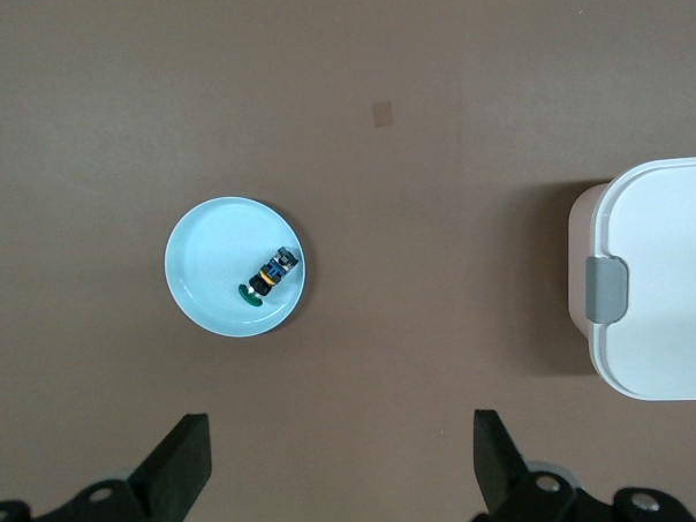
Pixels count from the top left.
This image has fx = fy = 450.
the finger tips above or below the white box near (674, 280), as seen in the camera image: Below.
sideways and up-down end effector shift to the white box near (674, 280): 29 cm to the right and 1 cm up.
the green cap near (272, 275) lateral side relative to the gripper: Left.
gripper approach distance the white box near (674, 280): 25 cm.
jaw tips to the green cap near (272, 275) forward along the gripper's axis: 39 cm.
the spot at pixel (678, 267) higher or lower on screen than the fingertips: Higher.
